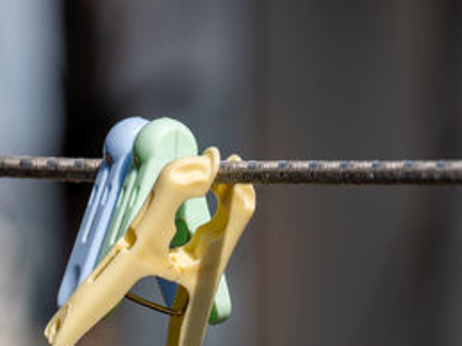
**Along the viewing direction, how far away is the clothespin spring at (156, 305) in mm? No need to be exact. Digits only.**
529

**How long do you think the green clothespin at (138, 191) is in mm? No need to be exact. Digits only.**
62

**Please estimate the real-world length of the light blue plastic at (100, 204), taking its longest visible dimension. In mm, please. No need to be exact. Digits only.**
63

